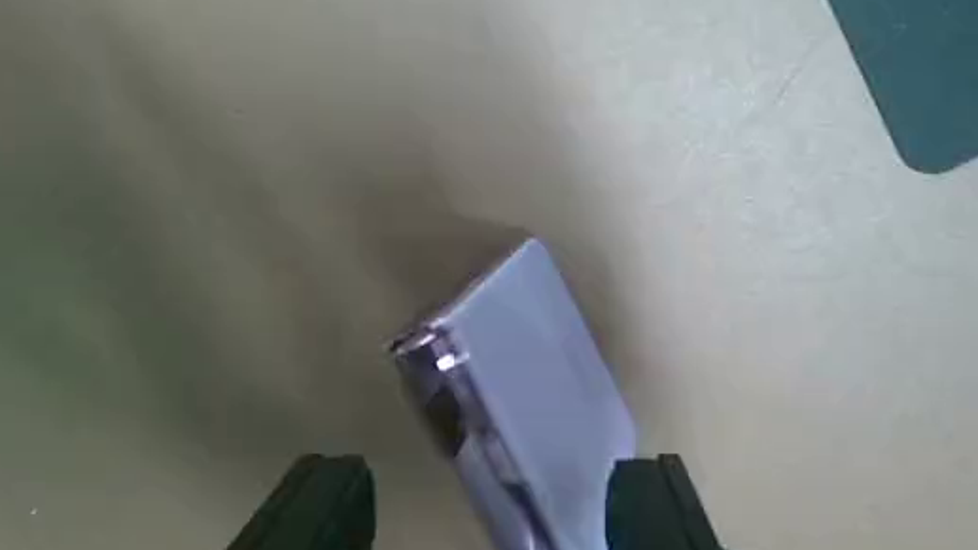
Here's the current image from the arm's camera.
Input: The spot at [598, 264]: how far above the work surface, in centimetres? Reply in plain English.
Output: Its height is 0.0 centimetres.
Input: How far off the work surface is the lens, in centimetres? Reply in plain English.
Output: The camera is at 22.4 centimetres.
